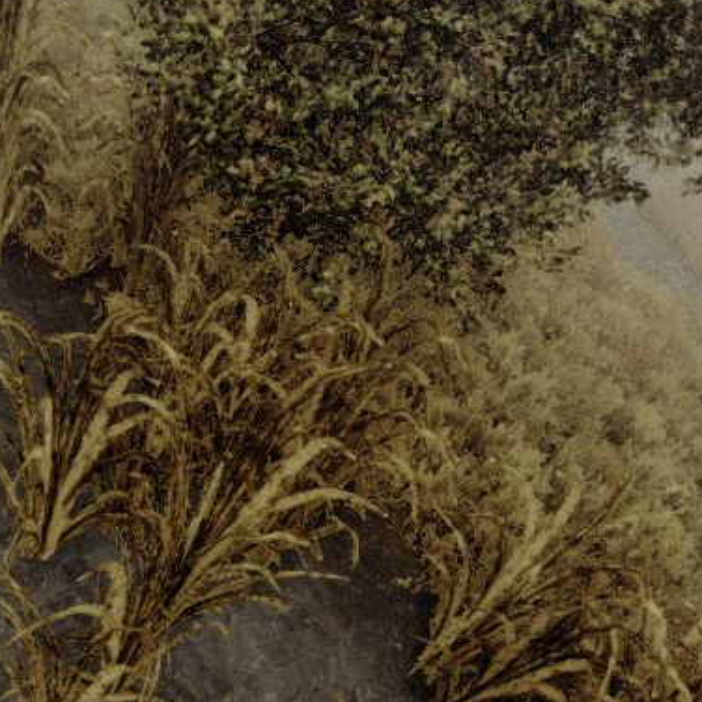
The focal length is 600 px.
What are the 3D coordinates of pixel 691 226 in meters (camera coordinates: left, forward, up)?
(-7.31, 13.33, 2.65)

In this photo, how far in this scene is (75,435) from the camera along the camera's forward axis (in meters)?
2.59

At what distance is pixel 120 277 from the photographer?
4.70 metres

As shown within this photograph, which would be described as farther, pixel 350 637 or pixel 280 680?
pixel 350 637

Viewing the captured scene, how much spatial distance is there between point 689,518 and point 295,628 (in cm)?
366

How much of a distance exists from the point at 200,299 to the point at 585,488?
3.55 meters

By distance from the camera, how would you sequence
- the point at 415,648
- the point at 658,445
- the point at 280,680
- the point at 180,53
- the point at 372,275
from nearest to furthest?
the point at 280,680, the point at 415,648, the point at 180,53, the point at 372,275, the point at 658,445

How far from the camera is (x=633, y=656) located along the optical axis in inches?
115

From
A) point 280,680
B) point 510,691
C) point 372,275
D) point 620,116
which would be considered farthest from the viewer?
point 372,275

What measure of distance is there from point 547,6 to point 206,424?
9.70 ft

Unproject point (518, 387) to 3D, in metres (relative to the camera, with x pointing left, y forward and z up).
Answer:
(-1.46, 5.37, -0.33)

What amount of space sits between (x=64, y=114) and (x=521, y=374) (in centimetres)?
489

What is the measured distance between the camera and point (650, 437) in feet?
18.2

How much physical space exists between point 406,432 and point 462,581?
1.20m

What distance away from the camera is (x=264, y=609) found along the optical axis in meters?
3.30

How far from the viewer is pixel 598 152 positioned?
4.58m

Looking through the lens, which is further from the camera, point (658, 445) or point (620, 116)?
point (658, 445)

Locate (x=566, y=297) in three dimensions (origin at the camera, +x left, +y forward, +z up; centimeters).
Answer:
(-247, 704, 60)

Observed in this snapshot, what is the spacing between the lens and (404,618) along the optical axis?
364cm

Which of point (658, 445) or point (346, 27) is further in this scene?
point (658, 445)

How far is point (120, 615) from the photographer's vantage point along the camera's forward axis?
2.04 meters

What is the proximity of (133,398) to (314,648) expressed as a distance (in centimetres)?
195

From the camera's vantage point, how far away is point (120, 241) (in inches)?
166
